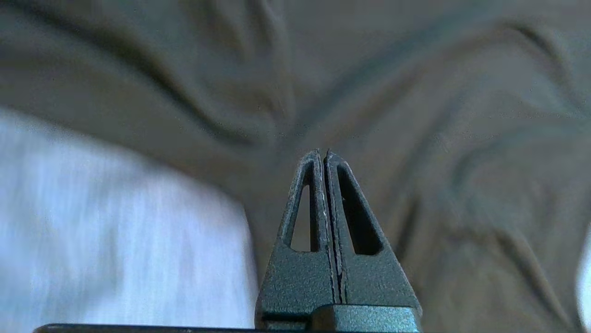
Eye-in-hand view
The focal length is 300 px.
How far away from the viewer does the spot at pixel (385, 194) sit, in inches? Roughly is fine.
10 inches
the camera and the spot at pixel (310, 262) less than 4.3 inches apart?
yes
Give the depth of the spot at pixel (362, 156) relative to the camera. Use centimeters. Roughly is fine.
25 centimeters
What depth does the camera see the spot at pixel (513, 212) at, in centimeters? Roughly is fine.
32 centimeters
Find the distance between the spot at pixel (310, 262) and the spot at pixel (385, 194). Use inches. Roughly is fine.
8 inches
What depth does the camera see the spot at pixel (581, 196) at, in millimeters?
335 millimeters
